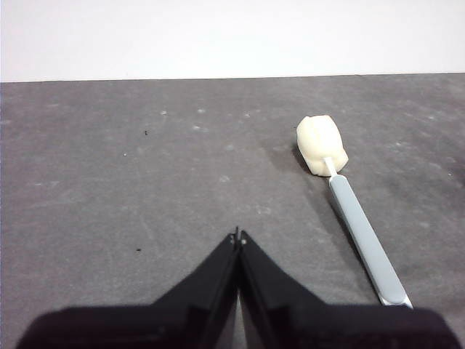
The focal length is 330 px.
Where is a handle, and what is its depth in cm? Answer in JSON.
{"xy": [391, 292], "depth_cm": 25.0}
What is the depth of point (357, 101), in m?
0.657
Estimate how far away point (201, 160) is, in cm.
43.4
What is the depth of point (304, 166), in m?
0.432
